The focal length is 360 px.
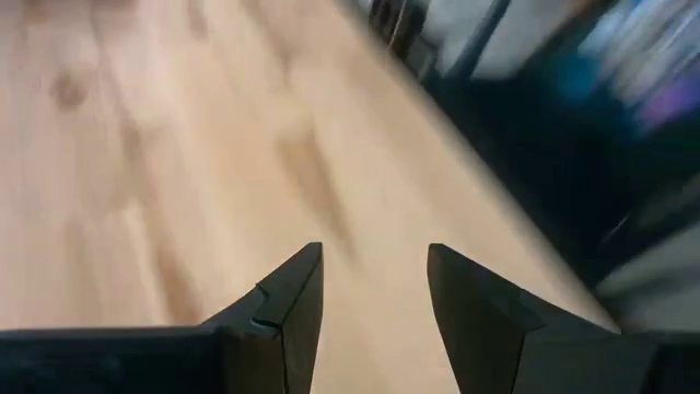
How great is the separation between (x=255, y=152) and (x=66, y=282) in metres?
0.134

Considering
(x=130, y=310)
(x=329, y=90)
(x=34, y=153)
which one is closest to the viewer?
(x=130, y=310)

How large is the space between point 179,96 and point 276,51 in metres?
0.096

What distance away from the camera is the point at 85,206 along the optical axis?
0.213 metres

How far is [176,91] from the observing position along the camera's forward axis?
0.273m

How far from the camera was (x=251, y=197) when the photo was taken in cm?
23.7

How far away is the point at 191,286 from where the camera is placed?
0.658ft

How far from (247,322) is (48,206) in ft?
0.721

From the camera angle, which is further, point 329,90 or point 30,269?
point 329,90

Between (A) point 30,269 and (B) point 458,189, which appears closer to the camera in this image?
(A) point 30,269

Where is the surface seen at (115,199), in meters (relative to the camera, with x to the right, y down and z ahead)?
(-0.147, 0.000, 0.218)

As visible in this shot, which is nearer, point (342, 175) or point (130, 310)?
point (130, 310)

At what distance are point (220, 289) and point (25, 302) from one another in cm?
9.5

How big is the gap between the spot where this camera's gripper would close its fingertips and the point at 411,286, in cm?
12.5

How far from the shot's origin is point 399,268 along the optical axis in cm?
23.1

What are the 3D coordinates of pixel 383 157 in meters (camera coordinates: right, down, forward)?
(0.024, -0.033, 0.278)

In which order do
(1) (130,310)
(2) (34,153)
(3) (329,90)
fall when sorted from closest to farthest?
1. (1) (130,310)
2. (2) (34,153)
3. (3) (329,90)

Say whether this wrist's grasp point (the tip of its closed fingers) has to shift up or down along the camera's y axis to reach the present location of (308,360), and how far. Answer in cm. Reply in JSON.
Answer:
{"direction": "down", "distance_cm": 2.0}

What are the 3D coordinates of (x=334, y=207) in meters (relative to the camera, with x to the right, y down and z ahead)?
(-0.013, 0.006, 0.245)

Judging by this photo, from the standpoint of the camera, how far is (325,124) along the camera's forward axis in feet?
0.931

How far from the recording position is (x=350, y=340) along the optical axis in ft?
0.662

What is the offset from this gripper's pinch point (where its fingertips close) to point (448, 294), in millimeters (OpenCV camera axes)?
(14, 5, -22)

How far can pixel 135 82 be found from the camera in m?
0.271

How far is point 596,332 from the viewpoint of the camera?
0.190ft

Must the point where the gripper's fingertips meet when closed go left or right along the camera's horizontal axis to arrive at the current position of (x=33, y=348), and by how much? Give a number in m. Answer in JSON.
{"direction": "left", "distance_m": 0.042}

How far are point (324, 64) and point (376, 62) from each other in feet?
0.169

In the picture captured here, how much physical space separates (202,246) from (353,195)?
0.344 feet
